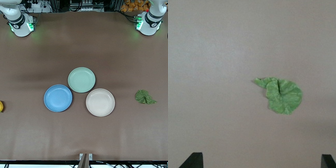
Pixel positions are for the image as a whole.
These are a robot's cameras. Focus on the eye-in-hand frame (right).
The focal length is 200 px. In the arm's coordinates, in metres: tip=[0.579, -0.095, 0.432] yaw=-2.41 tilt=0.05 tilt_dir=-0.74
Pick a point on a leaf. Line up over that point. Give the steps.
Leaf: pixel (280, 95)
Spot straight below the gripper: (272, 104)
Gap right in the image ~ 0.023 m
Gap up in the image ~ 0.027 m
Image right, in the arm's axes = (cos(yaw), sin(yaw)) = (cos(-2.41), sin(-2.41)) = (-0.744, -0.668)
Image up, in the arm's axes = (-sin(yaw), cos(yaw)) = (0.668, -0.744)
Move = gap right * image right + gap up * image up = 0.023 * (-0.744, -0.668) + 0.027 * (0.668, -0.744) = (0.001, -0.035) m
Goal = tip + move = (0.579, -0.095) + (0.001, -0.035) = (0.580, -0.130) m
Distance to move = sqrt(0.001**2 + (-0.035)**2) = 0.035 m
Lined up to begin with (within 0.02 m)? 0.035 >= 0.02, so no
